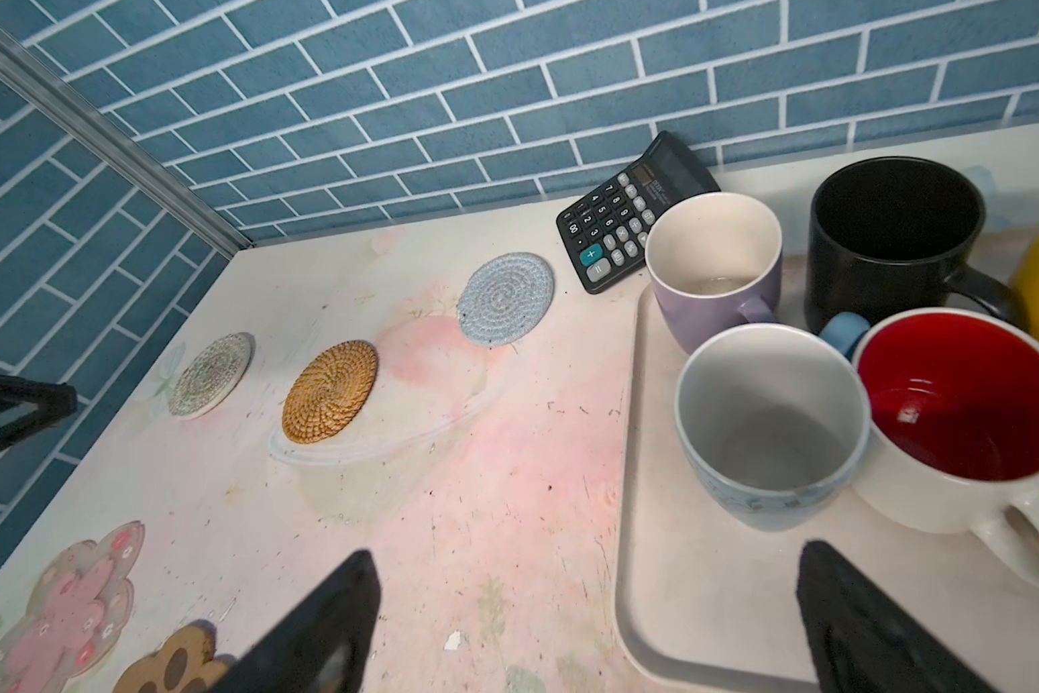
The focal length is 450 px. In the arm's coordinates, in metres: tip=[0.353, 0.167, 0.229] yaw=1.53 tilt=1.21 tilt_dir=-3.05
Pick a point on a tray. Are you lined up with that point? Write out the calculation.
Tray: at (708, 613)
Spot straight below the gripper: (710, 666)
Offset right in the picture ~ 0.004 m
Offset up in the picture ~ 0.023 m
Picture right, in the arm's axes = (cos(yaw), sin(yaw)) = (cos(1.53), sin(1.53)) = (0.041, 0.999)
Picture up, in the arm's axes = (-sin(yaw), cos(yaw)) = (-0.999, 0.041)
Move = offset right * picture right + offset up * picture up = 0.004 * (0.041, 0.999) + 0.023 * (-0.999, 0.041) = (-0.023, 0.005) m
Target = tip + move = (0.353, 0.167) + (-0.023, 0.005) = (0.330, 0.172) m
Length of the move = sqrt((-0.023)**2 + 0.005**2) = 0.024 m
Lined up (within 0.02 m)? 0.024 >= 0.02, so no
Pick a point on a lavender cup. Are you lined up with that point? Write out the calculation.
Lavender cup: at (713, 252)
Spot straight below the gripper: (710, 666)
Offset right in the picture ~ 0.056 m
Offset up in the picture ~ 0.239 m
Picture right, in the arm's axes = (cos(yaw), sin(yaw)) = (cos(1.53), sin(1.53)) = (0.041, 0.999)
Picture up, in the arm's axes = (-sin(yaw), cos(yaw)) = (-0.999, 0.041)
Move = offset right * picture right + offset up * picture up = 0.056 * (0.041, 0.999) + 0.239 * (-0.999, 0.041) = (-0.236, 0.066) m
Target = tip + move = (0.353, 0.167) + (-0.236, 0.066) = (0.117, 0.233) m
Length of the move = sqrt((-0.236)**2 + 0.066**2) = 0.245 m
Lined up (within 0.02 m)? 0.245 >= 0.02, so no
